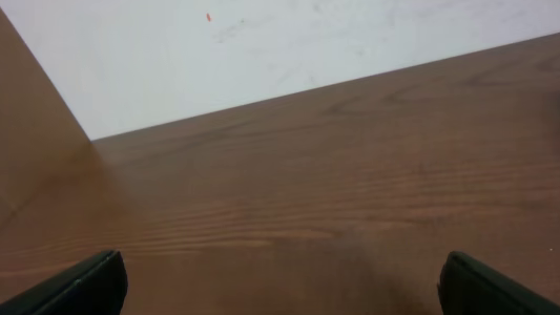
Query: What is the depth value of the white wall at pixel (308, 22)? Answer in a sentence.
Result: The camera sees the white wall at pixel (308, 22) at a depth of 55.4 centimeters.
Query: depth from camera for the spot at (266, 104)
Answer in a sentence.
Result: Looking through the camera, the spot at (266, 104) is about 62.4 centimeters away.
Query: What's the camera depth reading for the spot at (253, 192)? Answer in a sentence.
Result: The camera sees the spot at (253, 192) at a depth of 41.5 centimeters.
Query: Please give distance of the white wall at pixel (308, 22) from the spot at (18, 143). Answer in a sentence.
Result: The segment joining the white wall at pixel (308, 22) and the spot at (18, 143) has a length of 53.7 centimeters.
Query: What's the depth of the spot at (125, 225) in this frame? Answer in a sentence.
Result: The camera depth at the spot at (125, 225) is 43.9 centimeters.
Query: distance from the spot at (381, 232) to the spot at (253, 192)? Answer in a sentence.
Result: The distance of the spot at (381, 232) from the spot at (253, 192) is about 16.4 centimeters.
